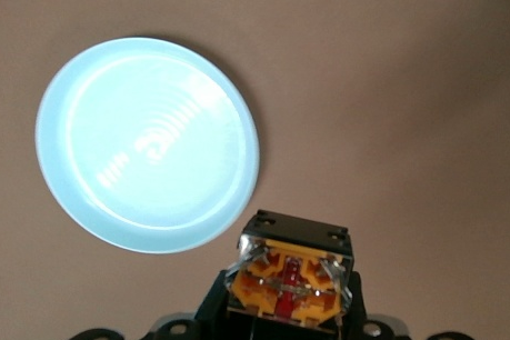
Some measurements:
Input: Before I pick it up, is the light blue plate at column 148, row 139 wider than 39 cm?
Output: No
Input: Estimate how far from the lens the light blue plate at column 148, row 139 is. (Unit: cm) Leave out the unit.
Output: 36.6
